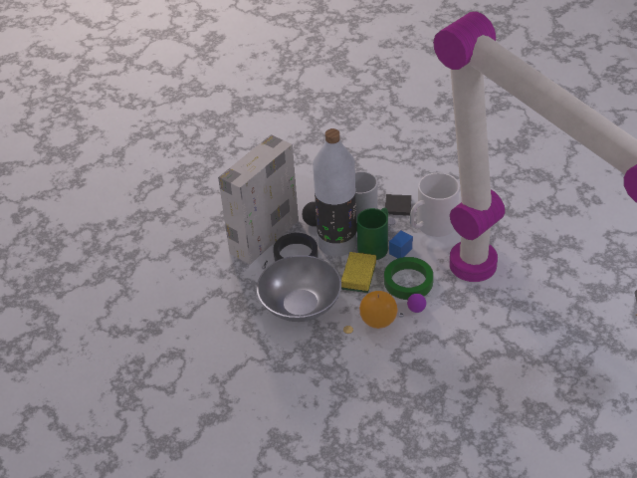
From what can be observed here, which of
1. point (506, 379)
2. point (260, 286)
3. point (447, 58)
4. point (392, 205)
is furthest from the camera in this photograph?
point (392, 205)

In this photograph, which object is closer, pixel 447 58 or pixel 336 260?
pixel 447 58

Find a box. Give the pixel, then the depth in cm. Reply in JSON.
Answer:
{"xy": [259, 198], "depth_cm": 218.7}

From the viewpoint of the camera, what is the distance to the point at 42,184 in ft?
8.186

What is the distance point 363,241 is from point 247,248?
25.3cm

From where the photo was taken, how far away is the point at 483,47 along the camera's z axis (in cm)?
184.4

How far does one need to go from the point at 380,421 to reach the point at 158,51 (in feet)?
4.577

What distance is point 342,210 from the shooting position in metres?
2.182

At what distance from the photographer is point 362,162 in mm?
2499

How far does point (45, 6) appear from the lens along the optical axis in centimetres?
308.3

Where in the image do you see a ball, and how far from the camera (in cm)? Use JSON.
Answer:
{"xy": [416, 303], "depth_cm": 211.8}

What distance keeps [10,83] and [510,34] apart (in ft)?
4.531

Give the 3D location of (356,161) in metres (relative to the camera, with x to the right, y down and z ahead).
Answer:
(0.093, -0.187, 2.503)

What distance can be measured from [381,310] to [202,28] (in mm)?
1248

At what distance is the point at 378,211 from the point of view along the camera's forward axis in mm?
2241

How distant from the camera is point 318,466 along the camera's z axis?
1.889 meters

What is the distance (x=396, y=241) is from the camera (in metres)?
2.245

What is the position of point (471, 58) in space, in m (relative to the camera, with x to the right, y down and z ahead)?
(0.275, -0.326, 1.857)

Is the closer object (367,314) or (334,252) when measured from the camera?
(367,314)
